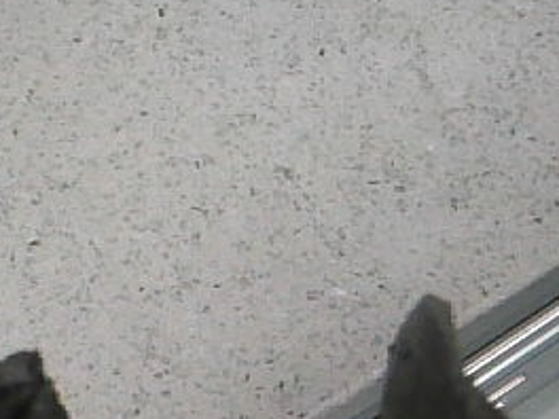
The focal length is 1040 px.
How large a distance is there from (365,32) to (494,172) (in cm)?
7.2

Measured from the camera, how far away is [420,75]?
382mm

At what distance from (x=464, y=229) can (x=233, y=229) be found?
7.8 centimetres

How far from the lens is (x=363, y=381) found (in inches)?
12.98

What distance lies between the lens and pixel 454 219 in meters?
0.357

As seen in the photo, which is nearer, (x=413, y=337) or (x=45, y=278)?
(x=413, y=337)

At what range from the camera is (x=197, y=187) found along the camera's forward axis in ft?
1.170

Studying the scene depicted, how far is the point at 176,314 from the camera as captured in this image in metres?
0.336

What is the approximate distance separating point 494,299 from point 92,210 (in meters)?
0.138

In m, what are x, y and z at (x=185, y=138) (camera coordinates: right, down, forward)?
(-0.033, -0.025, 0.365)

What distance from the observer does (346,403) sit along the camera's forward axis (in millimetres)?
327

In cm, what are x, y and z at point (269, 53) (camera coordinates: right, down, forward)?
(-0.4, -5.8, 38.3)

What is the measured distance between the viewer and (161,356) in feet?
1.081

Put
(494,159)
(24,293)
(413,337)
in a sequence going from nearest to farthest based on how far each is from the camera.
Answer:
(413,337)
(24,293)
(494,159)

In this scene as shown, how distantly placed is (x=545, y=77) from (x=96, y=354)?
19.1 centimetres

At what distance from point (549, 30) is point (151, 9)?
0.492 ft

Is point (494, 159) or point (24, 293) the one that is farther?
point (494, 159)

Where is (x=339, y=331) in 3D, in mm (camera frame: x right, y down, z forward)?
(19, 39, 337)

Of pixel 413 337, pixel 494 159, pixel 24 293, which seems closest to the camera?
pixel 413 337

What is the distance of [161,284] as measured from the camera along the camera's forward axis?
340 mm

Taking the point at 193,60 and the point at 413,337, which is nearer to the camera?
the point at 413,337

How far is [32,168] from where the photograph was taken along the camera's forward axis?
356 mm

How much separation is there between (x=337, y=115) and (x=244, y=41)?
1.81 inches
